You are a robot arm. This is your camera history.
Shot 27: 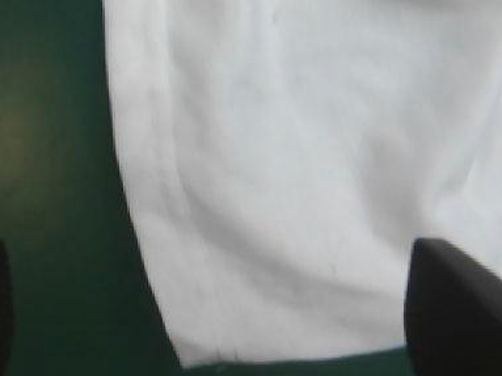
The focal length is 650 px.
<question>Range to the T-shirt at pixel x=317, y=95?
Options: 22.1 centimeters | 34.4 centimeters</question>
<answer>22.1 centimeters</answer>
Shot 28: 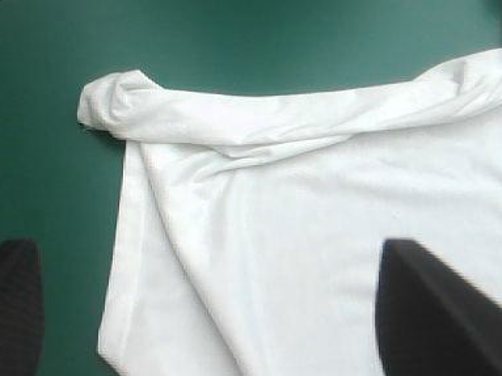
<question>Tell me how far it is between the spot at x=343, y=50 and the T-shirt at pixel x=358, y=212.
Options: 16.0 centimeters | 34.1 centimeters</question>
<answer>16.0 centimeters</answer>
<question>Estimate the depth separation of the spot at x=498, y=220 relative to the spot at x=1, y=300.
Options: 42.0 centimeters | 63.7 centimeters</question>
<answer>42.0 centimeters</answer>
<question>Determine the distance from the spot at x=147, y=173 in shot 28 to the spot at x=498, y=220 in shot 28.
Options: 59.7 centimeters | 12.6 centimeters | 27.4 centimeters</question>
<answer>27.4 centimeters</answer>
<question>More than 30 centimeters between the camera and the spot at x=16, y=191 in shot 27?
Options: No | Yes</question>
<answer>No</answer>
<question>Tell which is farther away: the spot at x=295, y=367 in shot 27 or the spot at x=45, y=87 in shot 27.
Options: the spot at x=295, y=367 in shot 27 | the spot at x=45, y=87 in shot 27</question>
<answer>the spot at x=295, y=367 in shot 27</answer>
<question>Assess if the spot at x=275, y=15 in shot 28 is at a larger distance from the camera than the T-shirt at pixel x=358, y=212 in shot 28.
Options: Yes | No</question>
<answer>Yes</answer>
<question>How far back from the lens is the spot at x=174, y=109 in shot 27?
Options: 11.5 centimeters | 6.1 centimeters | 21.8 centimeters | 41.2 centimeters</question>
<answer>21.8 centimeters</answer>
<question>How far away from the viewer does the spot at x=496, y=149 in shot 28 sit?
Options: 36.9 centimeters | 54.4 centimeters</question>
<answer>54.4 centimeters</answer>
